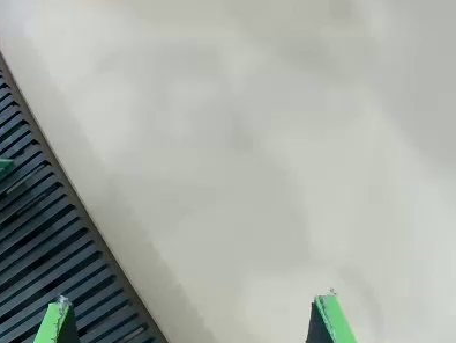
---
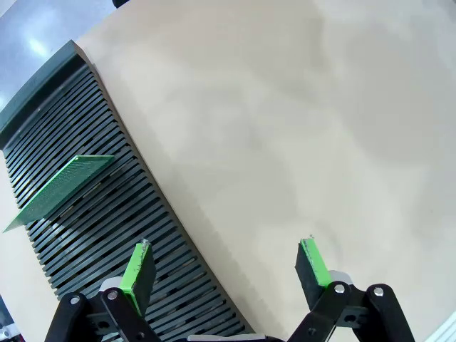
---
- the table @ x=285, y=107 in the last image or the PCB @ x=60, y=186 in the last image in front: the PCB
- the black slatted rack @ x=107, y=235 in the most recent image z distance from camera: 23.2 centimetres
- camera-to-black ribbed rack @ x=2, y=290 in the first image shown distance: 21.7 centimetres
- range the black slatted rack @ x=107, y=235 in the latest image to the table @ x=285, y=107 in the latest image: 22.0 centimetres
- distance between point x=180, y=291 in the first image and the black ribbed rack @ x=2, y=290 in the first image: 10.8 centimetres
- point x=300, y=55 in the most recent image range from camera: 25.8 centimetres
